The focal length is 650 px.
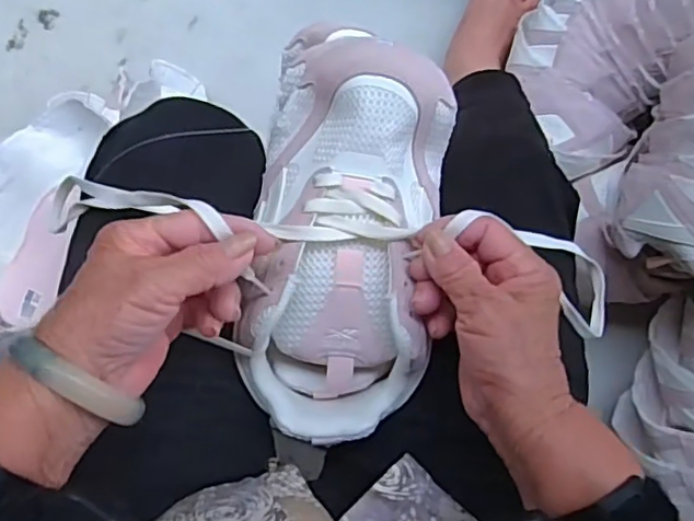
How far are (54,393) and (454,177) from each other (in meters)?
0.27

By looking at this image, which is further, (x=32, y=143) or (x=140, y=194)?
(x=32, y=143)

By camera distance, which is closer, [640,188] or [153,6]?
[640,188]

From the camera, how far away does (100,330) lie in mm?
281

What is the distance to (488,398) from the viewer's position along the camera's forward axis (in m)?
0.32

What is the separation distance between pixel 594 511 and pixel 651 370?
0.47m

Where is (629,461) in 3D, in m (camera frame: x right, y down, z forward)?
(0.136, 0.096, 0.313)

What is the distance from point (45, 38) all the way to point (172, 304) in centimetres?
66.3

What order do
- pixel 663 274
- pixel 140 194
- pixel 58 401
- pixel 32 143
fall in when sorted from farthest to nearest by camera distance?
pixel 663 274, pixel 32 143, pixel 140 194, pixel 58 401

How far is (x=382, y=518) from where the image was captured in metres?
0.33

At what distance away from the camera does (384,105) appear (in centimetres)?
36.9

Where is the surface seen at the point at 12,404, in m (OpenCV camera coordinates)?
(-0.139, 0.060, 0.271)

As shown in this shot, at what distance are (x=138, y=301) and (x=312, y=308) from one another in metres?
0.12

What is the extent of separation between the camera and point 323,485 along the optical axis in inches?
17.90

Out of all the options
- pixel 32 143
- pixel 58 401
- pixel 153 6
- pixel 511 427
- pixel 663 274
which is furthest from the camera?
pixel 153 6

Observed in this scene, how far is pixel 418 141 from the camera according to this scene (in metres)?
0.39

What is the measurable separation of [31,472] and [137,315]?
7.9cm

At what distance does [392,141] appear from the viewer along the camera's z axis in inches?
14.66

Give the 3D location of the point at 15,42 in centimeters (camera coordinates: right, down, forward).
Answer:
(-41.0, -27.0, 80.7)

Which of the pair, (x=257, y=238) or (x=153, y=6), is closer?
(x=257, y=238)

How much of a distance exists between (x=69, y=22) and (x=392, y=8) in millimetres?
405

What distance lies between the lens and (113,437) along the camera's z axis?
324 mm

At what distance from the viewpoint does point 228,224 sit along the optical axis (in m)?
0.32
